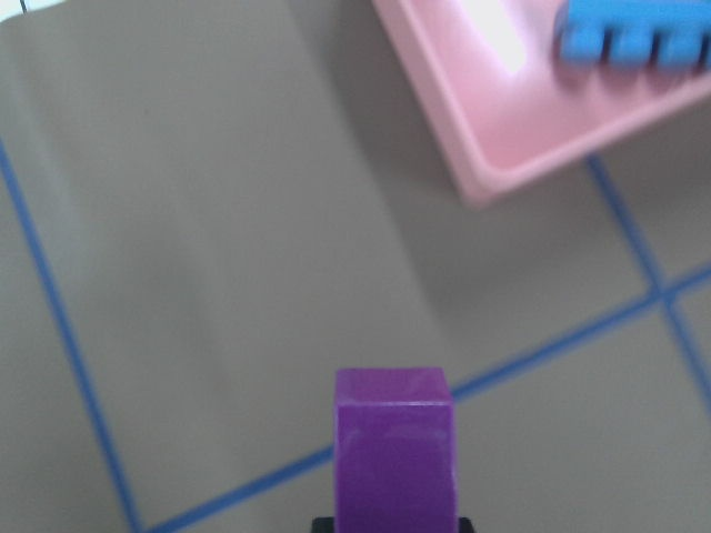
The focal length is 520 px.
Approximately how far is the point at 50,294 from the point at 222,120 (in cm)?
18.4

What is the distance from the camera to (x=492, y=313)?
0.355 m

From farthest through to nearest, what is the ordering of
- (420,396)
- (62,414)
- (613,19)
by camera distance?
(62,414) → (613,19) → (420,396)

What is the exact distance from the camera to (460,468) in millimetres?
351

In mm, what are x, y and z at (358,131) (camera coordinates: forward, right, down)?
(370, 2, -99)

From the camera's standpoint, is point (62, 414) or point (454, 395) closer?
point (454, 395)

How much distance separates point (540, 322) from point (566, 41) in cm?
19.1

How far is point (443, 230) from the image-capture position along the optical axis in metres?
0.362

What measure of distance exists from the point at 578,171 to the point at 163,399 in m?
0.334

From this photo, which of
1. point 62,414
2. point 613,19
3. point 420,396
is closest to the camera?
point 420,396

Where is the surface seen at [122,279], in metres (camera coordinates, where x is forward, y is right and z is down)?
(0.383, -0.173, 0.007)

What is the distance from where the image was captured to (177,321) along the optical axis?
377 millimetres

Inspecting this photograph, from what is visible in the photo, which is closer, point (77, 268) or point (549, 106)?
point (549, 106)

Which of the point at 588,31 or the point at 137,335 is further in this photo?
the point at 137,335

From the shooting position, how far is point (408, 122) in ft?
1.203

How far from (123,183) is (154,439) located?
7.47 inches

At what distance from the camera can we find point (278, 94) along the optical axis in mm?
378

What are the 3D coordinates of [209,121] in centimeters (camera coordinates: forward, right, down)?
(38.2, -10.8, -11.0)

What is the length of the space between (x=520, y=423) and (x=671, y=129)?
22.5 cm

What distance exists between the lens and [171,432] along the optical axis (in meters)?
0.373

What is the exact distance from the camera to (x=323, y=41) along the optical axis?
37.7 cm

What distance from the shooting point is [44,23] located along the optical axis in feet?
1.319

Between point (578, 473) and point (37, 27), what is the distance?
519 millimetres
